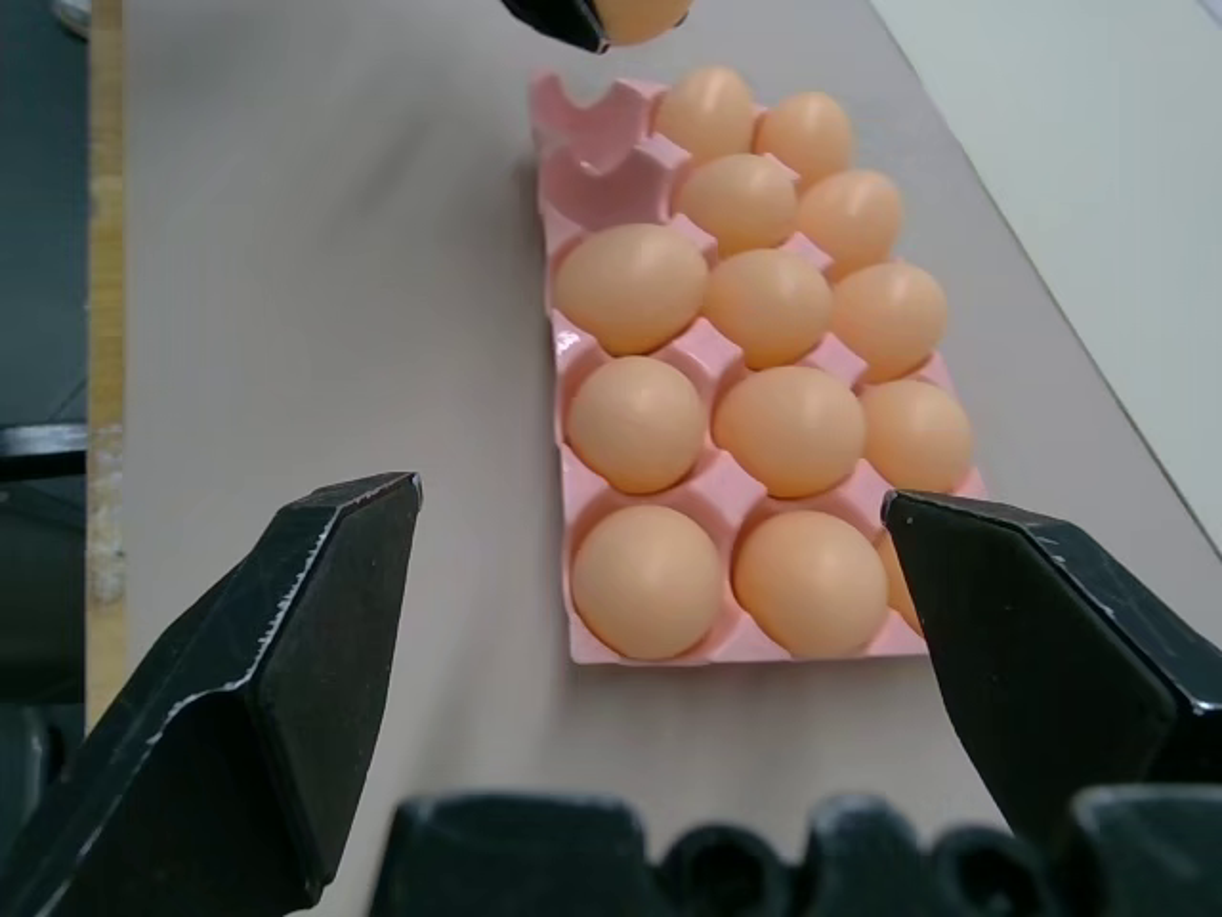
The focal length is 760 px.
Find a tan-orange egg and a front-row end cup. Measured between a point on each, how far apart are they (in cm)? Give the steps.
Tan-orange egg: at (650, 579), depth ≈ 18.2 cm
Front-row end cup: at (592, 132), depth ≈ 30.0 cm
Difference in the image plane ≈ 16.0 cm
Depth difference = 30.0 - 18.2 = 11.8 cm
Total distance = √(difference in the image plane² + depth difference²) = √(16.0² + 11.8²) = 19.9 cm
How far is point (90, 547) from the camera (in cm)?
19.0
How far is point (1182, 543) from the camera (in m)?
0.288
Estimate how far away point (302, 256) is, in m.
0.251
